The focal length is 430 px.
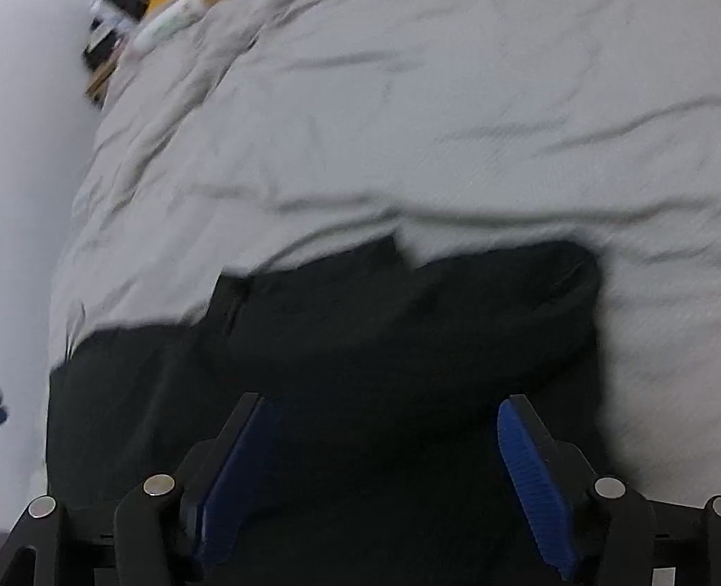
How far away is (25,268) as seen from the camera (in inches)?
41.78

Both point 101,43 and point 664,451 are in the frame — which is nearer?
point 664,451

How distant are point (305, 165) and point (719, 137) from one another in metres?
0.398

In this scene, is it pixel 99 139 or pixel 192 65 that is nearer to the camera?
pixel 192 65

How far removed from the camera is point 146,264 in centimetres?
55.5

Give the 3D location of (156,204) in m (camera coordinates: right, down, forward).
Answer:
(-0.312, -0.133, 0.593)

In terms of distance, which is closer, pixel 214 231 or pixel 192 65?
pixel 214 231

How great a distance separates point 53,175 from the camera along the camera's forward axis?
1.159 m

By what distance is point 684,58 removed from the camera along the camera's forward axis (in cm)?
25.1

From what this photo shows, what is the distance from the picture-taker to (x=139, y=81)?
84.4cm

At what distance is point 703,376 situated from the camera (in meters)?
0.202

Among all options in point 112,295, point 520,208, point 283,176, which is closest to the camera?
point 520,208

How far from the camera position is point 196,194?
21.23 inches

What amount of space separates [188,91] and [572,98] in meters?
0.587

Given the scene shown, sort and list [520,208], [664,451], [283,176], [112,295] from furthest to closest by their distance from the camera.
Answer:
[112,295] → [283,176] → [520,208] → [664,451]

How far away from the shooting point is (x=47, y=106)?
110.5 centimetres

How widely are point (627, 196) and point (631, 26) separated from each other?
194 millimetres

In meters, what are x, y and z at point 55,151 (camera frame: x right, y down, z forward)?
(-1.070, -0.485, 1.157)

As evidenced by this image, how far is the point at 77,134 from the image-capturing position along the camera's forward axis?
1230 millimetres

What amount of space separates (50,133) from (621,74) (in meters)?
1.604

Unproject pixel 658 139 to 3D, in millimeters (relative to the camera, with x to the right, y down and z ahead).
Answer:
(227, -116, 254)

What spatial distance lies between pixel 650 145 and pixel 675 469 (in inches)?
9.16

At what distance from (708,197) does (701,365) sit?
0.395ft
